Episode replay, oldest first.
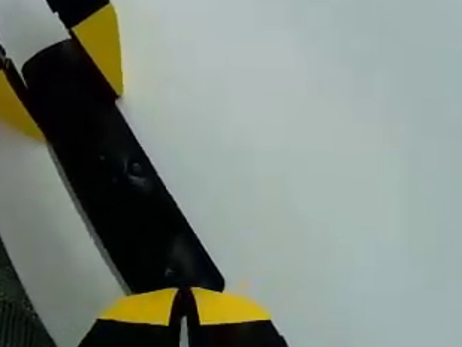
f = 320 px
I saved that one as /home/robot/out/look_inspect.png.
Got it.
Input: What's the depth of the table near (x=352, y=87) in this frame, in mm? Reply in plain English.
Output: The camera is separated from the table near (x=352, y=87) by 173 millimeters.
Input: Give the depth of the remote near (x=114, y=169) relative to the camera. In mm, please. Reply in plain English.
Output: The camera's distance to the remote near (x=114, y=169) comes out to 141 millimeters.
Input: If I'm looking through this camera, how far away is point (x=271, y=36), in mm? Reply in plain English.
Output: The distance between the lens and point (x=271, y=36) is 173 millimeters.
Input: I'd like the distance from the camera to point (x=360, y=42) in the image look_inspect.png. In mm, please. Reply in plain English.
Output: The estimated depth of point (x=360, y=42) in the image look_inspect.png from the camera is 181 millimeters.
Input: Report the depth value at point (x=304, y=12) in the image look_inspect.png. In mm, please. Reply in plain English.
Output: Point (x=304, y=12) in the image look_inspect.png lies at roughly 180 millimeters from the camera.
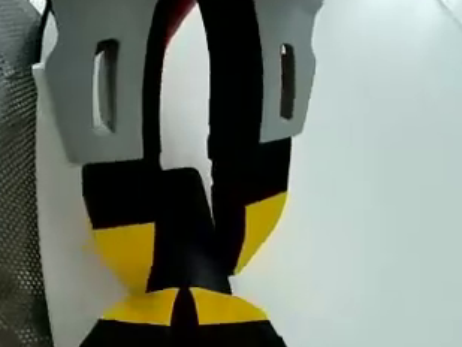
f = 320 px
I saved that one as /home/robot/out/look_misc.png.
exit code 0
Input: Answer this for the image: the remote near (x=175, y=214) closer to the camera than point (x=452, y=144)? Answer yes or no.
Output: Yes
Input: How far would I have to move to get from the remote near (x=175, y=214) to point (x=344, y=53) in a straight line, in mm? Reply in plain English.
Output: The remote near (x=175, y=214) and point (x=344, y=53) are 207 millimeters apart.
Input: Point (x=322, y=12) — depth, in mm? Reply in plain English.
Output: The z-distance from the camera to point (x=322, y=12) is 268 millimeters.
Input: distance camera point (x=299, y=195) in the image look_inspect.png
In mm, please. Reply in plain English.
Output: The camera's distance to point (x=299, y=195) in the image look_inspect.png comes out to 157 millimeters.
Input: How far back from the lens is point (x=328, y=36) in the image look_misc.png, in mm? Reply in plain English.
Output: Point (x=328, y=36) in the image look_misc.png lies at roughly 252 millimeters from the camera.
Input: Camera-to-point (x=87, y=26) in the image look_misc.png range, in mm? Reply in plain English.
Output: Point (x=87, y=26) in the image look_misc.png is at a depth of 62 millimeters.
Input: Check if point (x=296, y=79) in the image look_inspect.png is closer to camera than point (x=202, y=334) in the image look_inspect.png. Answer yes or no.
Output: No
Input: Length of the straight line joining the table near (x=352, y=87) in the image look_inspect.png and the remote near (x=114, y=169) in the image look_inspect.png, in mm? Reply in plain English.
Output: distance from the table near (x=352, y=87) in the image look_inspect.png to the remote near (x=114, y=169) in the image look_inspect.png is roughly 141 millimeters
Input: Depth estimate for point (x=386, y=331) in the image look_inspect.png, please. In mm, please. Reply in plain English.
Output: The distance from the camera to point (x=386, y=331) in the image look_inspect.png is 149 millimeters.
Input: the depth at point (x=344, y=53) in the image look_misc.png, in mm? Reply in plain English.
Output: Seen from the camera, point (x=344, y=53) in the image look_misc.png lies at a depth of 248 millimeters.
